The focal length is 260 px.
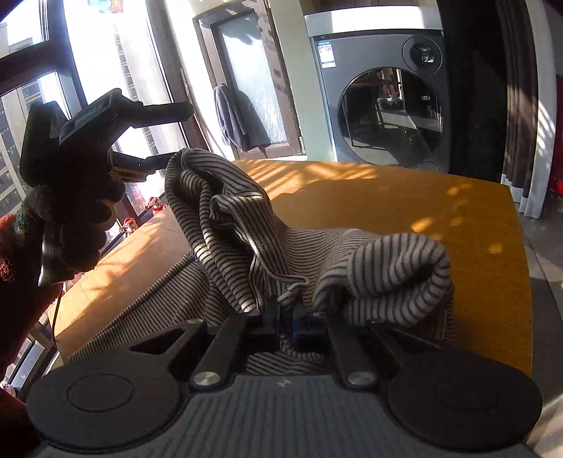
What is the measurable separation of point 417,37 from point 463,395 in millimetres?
1276

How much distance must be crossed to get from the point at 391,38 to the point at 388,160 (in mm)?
620

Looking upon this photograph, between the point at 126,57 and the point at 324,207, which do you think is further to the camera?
the point at 126,57

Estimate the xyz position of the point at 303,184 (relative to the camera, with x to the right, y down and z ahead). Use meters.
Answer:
(0.032, -0.091, 0.425)

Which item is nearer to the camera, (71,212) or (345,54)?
(71,212)

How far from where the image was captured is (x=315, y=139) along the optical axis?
1.296m

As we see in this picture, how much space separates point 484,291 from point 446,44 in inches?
46.74

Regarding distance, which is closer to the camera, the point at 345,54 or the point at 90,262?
the point at 90,262

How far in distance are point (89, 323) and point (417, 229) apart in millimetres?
433

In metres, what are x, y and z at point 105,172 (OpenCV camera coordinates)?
(-0.166, -0.063, 0.197)

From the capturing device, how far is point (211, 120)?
4.531ft

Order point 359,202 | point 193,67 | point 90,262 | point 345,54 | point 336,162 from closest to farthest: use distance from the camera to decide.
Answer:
point 90,262 → point 359,202 → point 336,162 → point 345,54 → point 193,67

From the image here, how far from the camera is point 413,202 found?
31.8cm

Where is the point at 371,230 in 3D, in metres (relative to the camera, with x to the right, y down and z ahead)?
(0.101, -0.011, 0.293)

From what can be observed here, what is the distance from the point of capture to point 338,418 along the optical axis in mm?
45

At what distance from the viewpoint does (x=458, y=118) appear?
942 millimetres

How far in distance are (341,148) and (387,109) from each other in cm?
31.2

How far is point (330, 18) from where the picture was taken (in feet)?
2.826

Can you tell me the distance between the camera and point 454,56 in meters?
0.762

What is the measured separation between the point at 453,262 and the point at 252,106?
4.521 ft

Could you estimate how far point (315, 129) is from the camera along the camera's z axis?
1.263 meters

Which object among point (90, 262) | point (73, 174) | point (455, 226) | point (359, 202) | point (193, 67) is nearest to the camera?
point (73, 174)

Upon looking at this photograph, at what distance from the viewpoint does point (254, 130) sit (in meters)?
1.411
